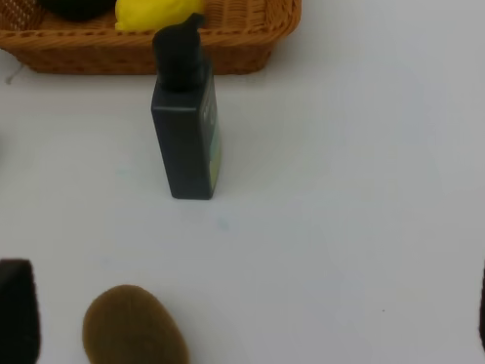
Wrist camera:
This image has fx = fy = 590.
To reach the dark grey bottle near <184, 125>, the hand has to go left.
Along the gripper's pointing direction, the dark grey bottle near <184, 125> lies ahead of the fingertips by 26.2 cm.
